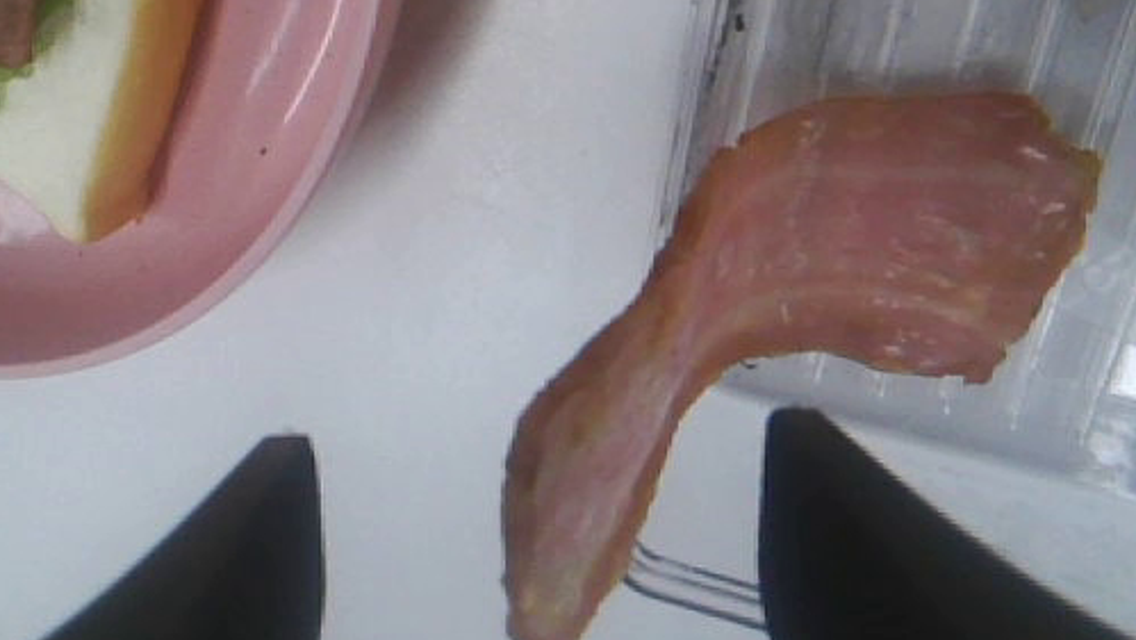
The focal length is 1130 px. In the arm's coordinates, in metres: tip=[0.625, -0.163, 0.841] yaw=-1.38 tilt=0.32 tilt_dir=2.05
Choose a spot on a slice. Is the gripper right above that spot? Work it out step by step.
Slice: pixel (76, 135)
Where the gripper would land: (524, 499)
Gap right in the image ≈ -0.102 m
Gap up in the image ≈ 0.002 m
Image right, in the arm's axes = (cos(yaw), sin(yaw)) = (cos(-1.38), sin(-1.38)) = (0.190, -0.982)
Image up, in the arm's axes = (-sin(yaw), cos(yaw)) = (0.982, 0.190)
Move = gap right * image right + gap up * image up = -0.102 * (0.190, -0.982) + 0.002 * (0.982, 0.190) = (-0.017, 0.101) m
New position = tip + move = (0.625, -0.163) + (-0.017, 0.101) = (0.608, -0.062) m
Length of the move = sqrt((-0.017)^2 + 0.101^2) = 0.102 m
Lined up (within 0.02 m)? 0.102 >= 0.02, so no
